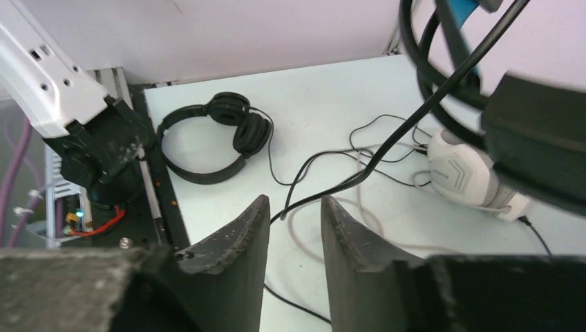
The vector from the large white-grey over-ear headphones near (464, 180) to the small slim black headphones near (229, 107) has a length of 38.6 centimeters.
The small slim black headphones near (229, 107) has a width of 16.9 centimeters.
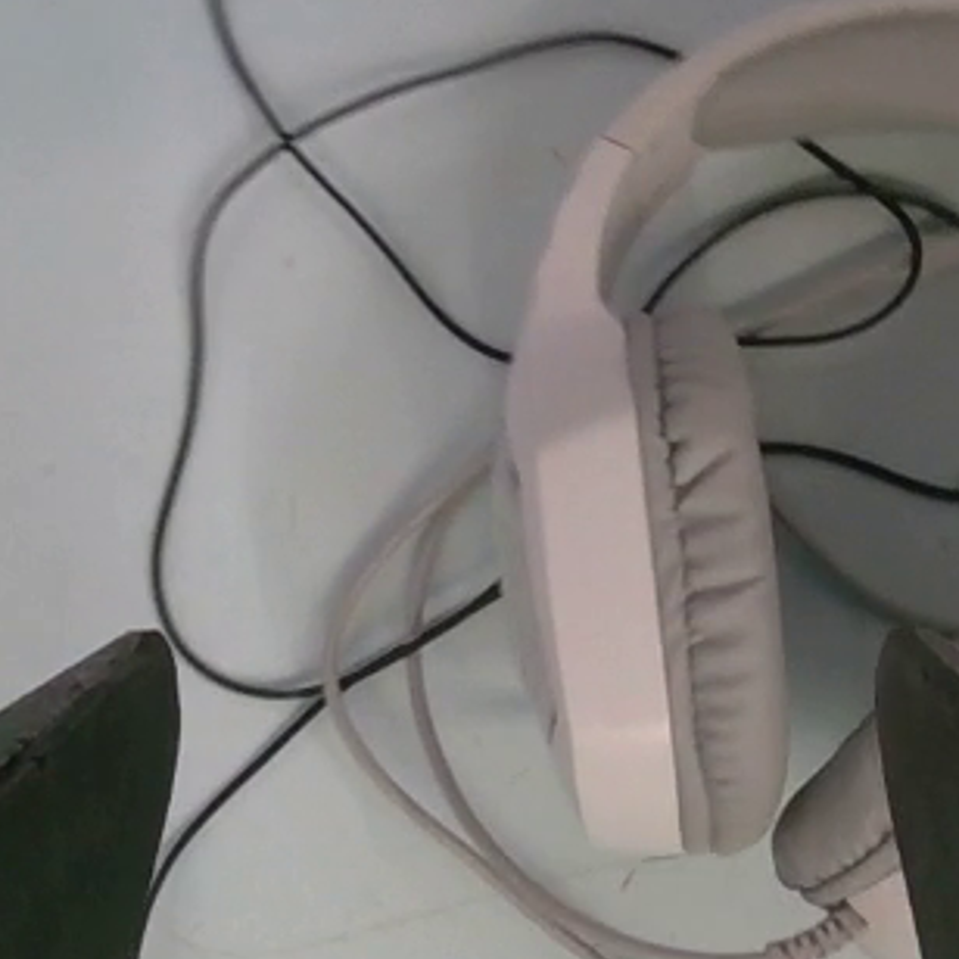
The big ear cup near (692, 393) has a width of 2.1 centimeters.
